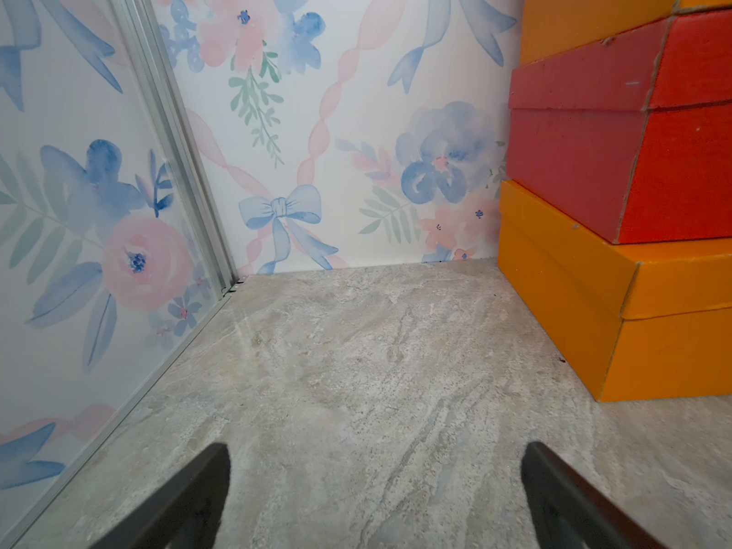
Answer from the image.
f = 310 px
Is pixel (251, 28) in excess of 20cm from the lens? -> yes
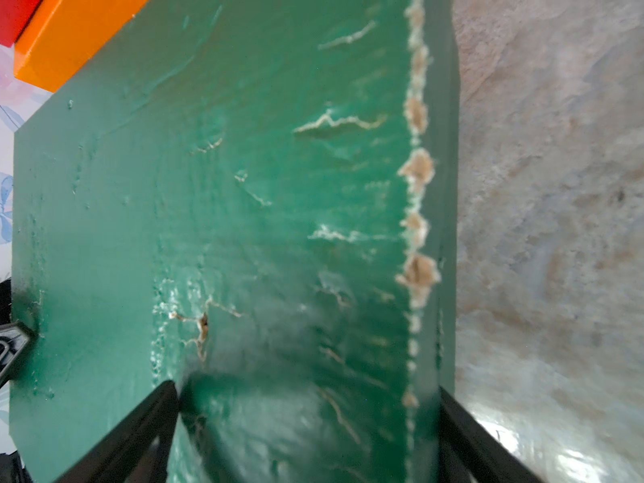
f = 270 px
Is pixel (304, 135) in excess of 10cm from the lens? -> no
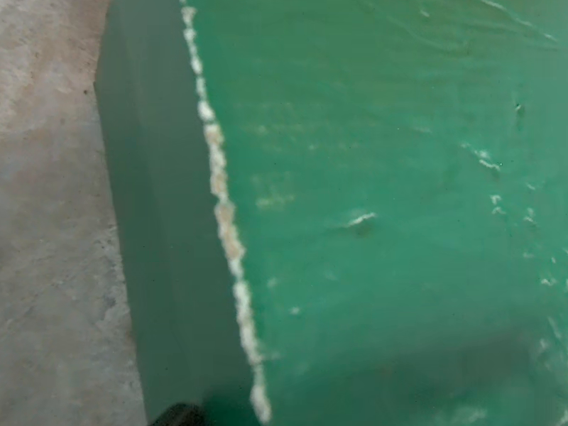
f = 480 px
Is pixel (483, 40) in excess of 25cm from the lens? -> no
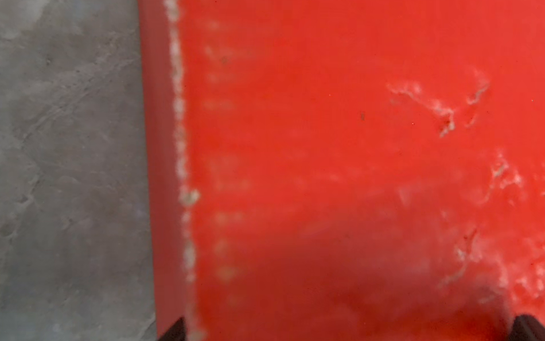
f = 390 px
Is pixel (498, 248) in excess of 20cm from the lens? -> no
